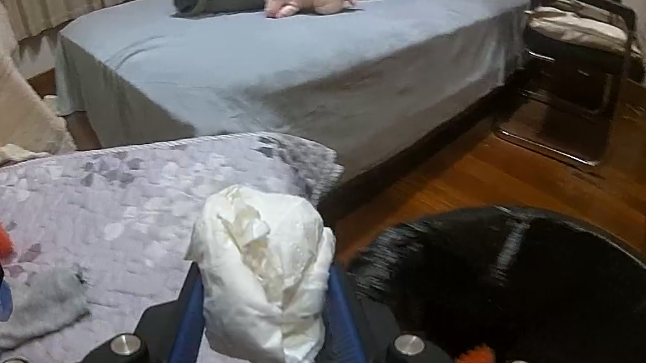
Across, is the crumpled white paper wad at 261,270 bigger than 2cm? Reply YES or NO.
YES
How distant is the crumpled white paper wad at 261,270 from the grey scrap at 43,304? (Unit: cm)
roughly 26.8cm
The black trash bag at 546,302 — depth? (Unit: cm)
28.0cm from the camera.
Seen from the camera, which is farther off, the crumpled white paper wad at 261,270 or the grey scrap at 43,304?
The grey scrap sits farther back.
